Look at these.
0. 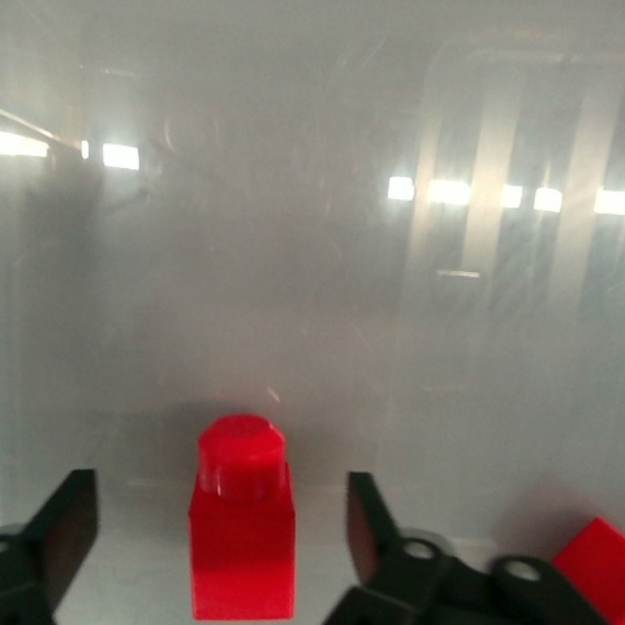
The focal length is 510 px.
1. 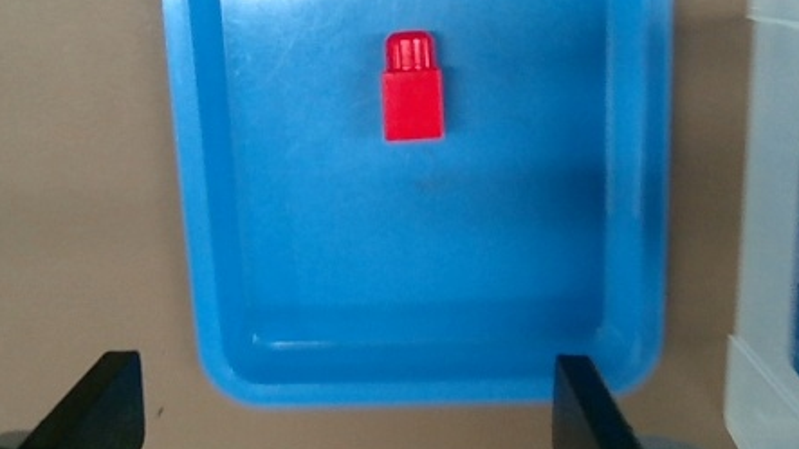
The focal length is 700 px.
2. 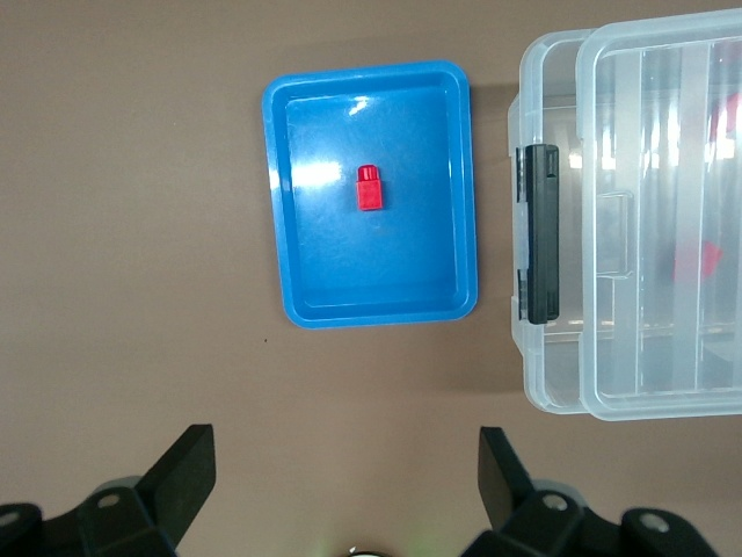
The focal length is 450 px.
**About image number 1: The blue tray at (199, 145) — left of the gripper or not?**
Yes

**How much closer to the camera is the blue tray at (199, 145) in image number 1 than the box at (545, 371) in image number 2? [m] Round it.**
0.11 m

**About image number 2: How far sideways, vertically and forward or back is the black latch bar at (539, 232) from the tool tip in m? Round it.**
0.17 m right, 0.09 m up, 0.29 m forward

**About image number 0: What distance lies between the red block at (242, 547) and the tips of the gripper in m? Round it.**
0.02 m

